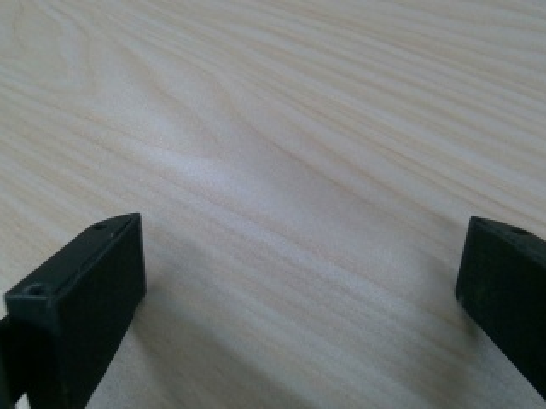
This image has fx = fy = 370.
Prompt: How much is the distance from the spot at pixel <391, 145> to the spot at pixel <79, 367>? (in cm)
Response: 11

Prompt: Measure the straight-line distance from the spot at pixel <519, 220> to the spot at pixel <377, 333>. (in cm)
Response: 6

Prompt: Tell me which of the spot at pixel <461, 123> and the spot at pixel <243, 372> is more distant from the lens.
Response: spot at pixel <461, 123>

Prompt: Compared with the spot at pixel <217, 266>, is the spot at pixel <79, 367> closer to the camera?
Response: yes

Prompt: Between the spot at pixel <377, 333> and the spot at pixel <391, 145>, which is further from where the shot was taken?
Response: spot at pixel <391, 145>

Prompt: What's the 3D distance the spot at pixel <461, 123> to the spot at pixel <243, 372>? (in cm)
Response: 11

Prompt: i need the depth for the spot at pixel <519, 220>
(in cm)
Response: 11

